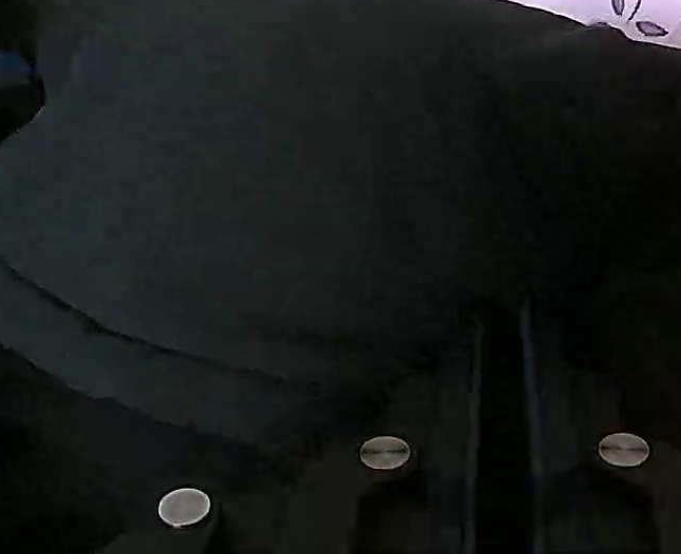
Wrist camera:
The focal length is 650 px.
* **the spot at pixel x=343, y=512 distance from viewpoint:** 0.079 m
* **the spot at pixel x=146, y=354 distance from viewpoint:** 0.126 m
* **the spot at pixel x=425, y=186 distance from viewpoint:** 0.112 m
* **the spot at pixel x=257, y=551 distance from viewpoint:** 0.078 m
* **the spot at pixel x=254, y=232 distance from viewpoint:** 0.119 m
